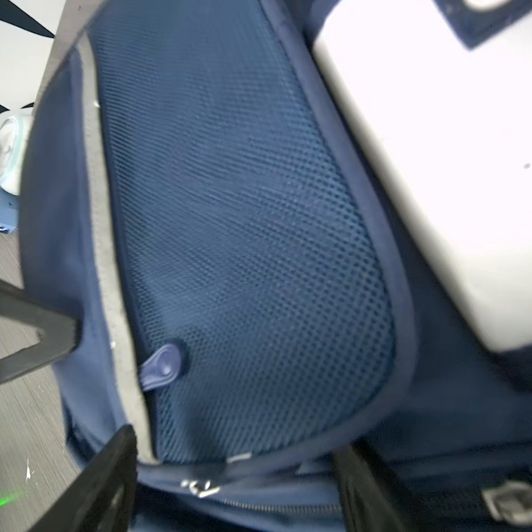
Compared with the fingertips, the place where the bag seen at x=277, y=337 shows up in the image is higher.
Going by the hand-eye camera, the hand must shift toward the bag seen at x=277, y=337 up.
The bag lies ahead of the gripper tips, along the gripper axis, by 11 mm.
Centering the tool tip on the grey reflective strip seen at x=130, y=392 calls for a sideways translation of 41 mm left.
